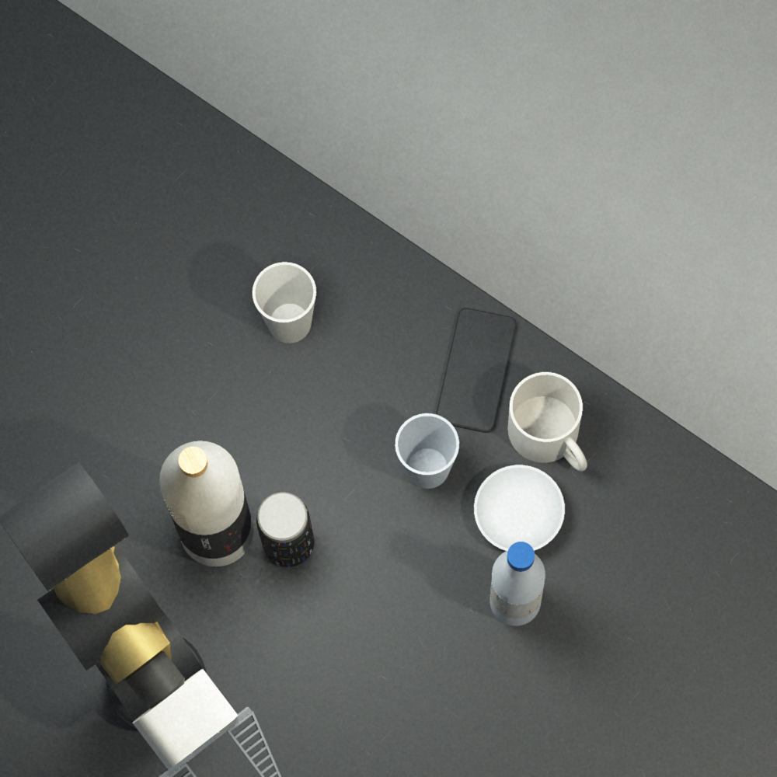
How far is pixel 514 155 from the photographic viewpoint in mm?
3956

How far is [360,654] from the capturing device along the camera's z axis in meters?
3.043

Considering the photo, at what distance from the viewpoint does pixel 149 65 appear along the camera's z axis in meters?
3.271

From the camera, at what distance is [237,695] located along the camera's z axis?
119.38 inches

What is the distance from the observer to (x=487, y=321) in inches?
124.15

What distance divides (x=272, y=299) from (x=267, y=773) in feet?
1.865

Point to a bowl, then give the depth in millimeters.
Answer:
(519, 507), 3088 millimeters

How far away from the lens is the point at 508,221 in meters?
3.924

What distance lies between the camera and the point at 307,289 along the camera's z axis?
10.174ft

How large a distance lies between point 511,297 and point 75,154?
0.881 meters

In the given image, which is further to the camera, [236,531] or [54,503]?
[236,531]

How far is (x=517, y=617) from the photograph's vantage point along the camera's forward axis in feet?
9.857

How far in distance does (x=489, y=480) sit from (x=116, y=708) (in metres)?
0.511

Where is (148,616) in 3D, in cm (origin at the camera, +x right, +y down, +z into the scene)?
(-24.0, 22.8, 259.9)

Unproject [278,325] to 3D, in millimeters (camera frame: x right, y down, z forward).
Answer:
(-130, -75, 3066)

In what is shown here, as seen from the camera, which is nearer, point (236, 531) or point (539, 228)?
point (236, 531)

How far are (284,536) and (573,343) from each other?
1020mm

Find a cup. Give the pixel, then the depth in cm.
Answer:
(426,449), 311.1 cm

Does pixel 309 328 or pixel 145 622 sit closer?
pixel 145 622
